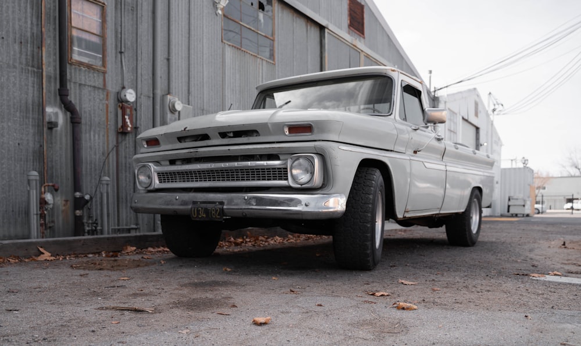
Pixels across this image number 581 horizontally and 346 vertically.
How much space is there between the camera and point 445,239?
8781mm

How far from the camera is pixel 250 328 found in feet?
8.74

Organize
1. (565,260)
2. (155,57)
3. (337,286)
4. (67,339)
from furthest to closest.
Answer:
(155,57), (565,260), (337,286), (67,339)

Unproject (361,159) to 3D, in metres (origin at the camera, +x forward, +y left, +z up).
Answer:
(4.35, -0.61, 0.12)

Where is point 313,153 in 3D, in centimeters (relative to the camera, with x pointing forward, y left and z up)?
(407, -18, 16)

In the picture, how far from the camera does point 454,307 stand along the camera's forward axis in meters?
3.22

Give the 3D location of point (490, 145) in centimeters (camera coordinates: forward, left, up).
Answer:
(3053, -1202, 168)

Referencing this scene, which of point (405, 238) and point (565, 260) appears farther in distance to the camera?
point (405, 238)

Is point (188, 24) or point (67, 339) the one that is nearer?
point (67, 339)

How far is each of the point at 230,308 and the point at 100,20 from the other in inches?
224

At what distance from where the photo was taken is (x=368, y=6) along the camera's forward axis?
16031 mm

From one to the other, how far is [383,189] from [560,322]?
2074 mm

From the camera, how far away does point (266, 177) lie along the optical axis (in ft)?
14.0

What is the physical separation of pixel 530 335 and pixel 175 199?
10.2 ft

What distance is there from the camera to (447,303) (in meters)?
3.35

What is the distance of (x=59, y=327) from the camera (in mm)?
2627

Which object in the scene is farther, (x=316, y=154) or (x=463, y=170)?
(x=463, y=170)

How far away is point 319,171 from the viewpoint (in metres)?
4.05

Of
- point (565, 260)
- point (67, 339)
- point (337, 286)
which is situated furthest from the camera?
point (565, 260)

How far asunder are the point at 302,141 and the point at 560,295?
2.25 meters

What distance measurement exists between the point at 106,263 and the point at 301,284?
7.10 ft

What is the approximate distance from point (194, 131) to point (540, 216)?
2908cm

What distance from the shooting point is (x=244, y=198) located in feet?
13.8
